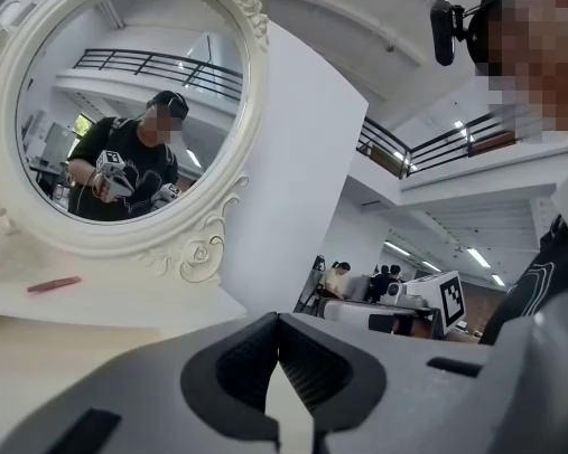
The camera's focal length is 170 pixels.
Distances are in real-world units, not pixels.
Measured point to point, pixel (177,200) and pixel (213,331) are 322 millimetres apart.
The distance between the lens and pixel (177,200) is 312 millimetres.
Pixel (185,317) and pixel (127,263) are 156 millimetres apart.
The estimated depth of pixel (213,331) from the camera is 72 millimetres.
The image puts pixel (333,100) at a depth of 797 millimetres.
